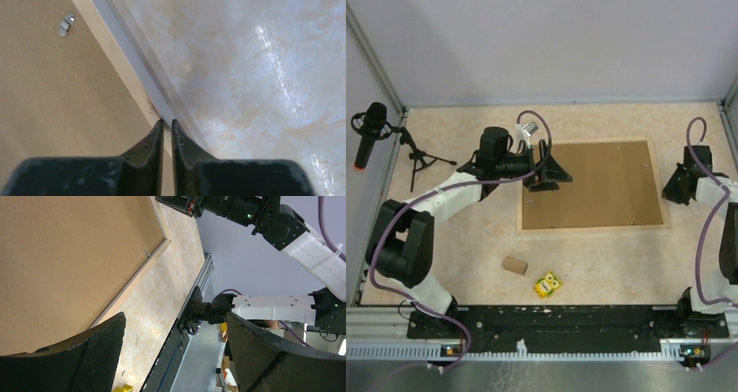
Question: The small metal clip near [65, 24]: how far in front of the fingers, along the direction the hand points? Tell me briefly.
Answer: 0.074m from the fingertips.

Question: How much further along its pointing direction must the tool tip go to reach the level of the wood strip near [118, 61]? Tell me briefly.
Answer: Close to 0.043m.

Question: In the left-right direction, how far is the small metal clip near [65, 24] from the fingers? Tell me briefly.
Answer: Estimate: 0.094m to the left.

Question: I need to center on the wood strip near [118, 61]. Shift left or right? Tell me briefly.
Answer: Confirmed: left.

